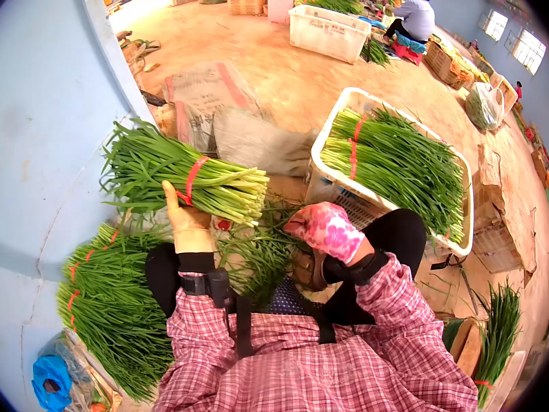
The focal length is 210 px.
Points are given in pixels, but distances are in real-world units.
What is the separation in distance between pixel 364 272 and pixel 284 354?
17.6 centimetres

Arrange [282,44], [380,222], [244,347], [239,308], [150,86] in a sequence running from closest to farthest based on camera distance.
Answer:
1. [244,347]
2. [239,308]
3. [380,222]
4. [150,86]
5. [282,44]

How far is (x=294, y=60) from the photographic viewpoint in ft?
4.515

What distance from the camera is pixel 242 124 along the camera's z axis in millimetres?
914

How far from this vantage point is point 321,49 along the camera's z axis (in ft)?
4.732

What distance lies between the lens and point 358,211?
0.655m

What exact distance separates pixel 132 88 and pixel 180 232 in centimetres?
65.5

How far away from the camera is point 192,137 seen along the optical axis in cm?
90.8

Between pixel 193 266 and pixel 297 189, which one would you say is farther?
pixel 297 189

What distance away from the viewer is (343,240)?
307 millimetres

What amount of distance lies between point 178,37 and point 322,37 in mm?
1390

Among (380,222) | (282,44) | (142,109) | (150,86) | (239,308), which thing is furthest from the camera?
(282,44)

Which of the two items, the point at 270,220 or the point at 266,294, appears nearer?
the point at 266,294

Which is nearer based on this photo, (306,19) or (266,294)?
(266,294)

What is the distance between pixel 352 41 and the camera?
4.027 ft

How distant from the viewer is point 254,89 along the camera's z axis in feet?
3.651

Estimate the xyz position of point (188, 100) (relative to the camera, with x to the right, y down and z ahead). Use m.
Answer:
(-0.512, -0.637, 1.090)

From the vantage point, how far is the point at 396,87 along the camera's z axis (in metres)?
1.393

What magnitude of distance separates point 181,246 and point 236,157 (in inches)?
25.18

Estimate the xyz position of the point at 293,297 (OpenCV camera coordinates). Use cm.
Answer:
(5.6, 26.1, 56.8)

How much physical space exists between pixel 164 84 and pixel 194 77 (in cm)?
20.7

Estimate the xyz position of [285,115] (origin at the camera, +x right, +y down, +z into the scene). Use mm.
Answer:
(69, -511, 1125)

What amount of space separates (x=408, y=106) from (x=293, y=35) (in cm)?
112.3
